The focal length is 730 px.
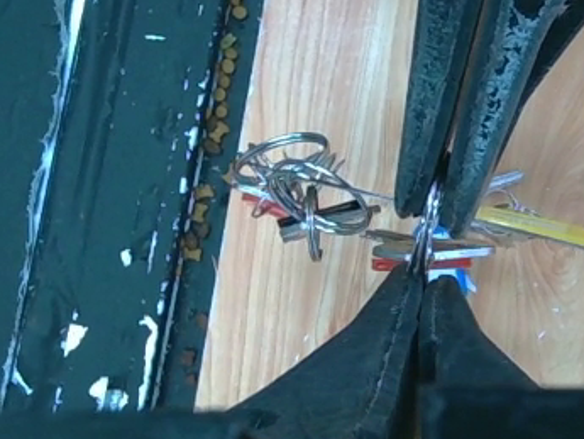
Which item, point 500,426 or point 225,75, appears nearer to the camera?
point 500,426

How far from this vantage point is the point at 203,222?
0.367 metres

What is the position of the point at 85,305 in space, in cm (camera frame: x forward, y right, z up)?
(36.9, -9.3, -4.0)

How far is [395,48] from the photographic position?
35.2 cm

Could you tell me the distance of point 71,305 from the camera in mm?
370

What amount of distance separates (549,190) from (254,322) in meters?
0.157

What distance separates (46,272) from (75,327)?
0.029 m

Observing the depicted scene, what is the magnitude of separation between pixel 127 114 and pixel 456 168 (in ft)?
0.909

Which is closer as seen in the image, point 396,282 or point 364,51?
point 396,282

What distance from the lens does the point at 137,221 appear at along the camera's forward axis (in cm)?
36.7

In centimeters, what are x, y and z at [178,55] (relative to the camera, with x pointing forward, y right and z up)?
(36.5, -5.2, 7.9)

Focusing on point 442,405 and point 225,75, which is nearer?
point 442,405

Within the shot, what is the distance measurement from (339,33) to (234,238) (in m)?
0.111

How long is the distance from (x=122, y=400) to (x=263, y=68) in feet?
0.560

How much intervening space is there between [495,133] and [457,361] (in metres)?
0.035

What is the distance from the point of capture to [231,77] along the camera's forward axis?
14.29 inches

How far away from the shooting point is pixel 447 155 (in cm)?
11.5

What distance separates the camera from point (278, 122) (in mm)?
359

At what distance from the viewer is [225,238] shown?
363 millimetres

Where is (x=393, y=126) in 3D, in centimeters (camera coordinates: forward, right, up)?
(35.2, 5.0, 4.6)

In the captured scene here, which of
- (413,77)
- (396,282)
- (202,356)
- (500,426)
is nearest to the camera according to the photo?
(500,426)

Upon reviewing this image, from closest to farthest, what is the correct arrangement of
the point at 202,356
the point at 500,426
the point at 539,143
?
the point at 500,426, the point at 539,143, the point at 202,356

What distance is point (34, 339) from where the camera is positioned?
0.371 metres
